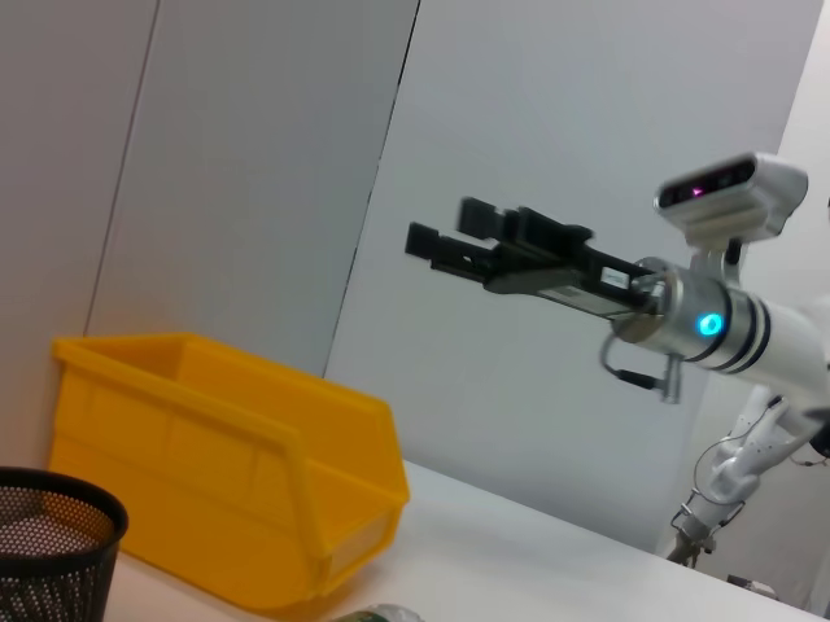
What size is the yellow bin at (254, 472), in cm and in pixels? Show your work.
Actual size ≈ 23.5 cm
Edges: (57, 412), (393, 533)
Apparent size = √((393 − 57)² + (533 − 412)²) = 357 px
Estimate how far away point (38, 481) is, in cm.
34.3
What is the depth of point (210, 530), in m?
0.474
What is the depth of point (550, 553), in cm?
70.4
